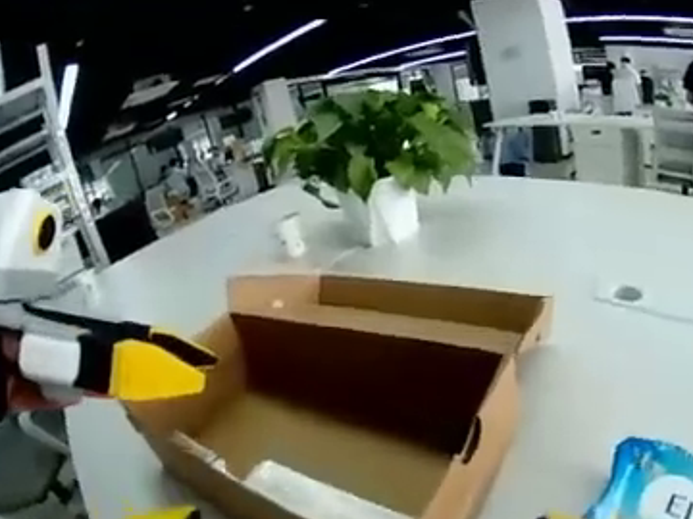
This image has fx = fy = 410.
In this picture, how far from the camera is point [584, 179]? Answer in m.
2.762 metres
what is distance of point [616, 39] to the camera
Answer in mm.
4548 millimetres
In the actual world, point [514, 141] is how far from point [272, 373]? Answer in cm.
429.0 centimetres
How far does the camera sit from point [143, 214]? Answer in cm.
268.7 centimetres
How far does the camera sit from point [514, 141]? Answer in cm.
399.6 centimetres
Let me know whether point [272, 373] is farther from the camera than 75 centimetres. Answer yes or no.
No
